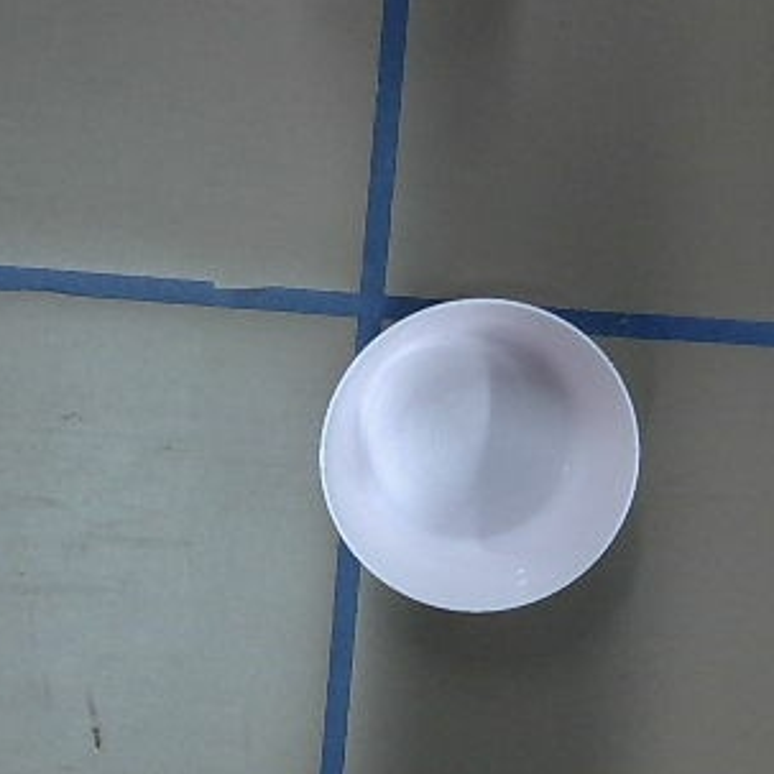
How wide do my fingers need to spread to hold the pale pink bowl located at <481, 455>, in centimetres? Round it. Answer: 12
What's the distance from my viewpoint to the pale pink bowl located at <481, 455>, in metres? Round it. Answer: 0.48
